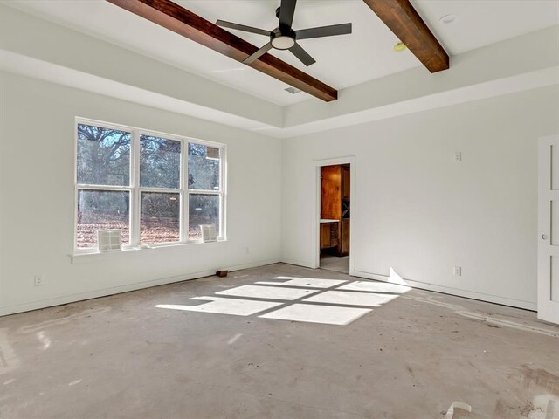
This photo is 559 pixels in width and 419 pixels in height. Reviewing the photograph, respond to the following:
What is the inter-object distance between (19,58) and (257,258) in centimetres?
443

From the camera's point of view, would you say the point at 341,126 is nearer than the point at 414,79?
No

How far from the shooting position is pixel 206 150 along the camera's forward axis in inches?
204

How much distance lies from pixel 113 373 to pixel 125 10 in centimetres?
313

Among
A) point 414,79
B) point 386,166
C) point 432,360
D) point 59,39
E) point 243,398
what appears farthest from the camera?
point 386,166

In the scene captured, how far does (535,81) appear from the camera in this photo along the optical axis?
3344 millimetres

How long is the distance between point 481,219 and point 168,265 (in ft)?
14.8

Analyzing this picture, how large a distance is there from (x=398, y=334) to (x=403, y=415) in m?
1.19

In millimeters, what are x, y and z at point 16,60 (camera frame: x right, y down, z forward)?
(-2660, -1504, 2980)

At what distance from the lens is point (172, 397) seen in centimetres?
194

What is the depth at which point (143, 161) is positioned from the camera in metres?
4.41

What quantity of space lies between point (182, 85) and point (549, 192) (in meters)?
4.56

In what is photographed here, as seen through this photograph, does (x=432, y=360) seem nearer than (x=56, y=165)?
Yes

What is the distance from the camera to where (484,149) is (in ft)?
12.7

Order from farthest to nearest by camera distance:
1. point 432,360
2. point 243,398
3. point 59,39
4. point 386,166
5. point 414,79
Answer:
point 386,166
point 414,79
point 59,39
point 432,360
point 243,398

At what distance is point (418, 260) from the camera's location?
4.46 metres

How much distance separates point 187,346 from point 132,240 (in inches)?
88.5

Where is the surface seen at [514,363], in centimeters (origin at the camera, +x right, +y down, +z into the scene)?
(189, 124, 237)

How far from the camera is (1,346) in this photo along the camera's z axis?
2.57m

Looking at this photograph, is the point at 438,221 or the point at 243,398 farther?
the point at 438,221

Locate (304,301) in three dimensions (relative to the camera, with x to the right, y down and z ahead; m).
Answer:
(0.33, 1.21, 3.86)

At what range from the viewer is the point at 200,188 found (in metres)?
5.09

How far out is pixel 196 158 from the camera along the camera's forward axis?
5.05 meters
